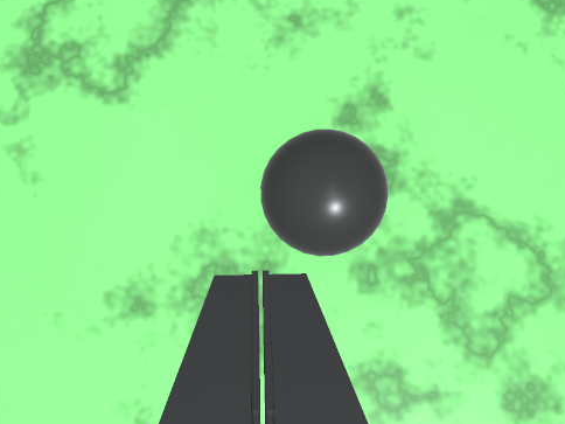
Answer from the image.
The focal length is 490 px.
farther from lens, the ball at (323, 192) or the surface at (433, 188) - the surface at (433, 188)
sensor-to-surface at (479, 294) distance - 6.8 inches
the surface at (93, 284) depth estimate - 6.7 inches
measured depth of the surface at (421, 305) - 6.7 inches
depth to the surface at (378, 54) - 7.3 inches
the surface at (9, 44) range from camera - 7.2 inches
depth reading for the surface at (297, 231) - 5.6 inches
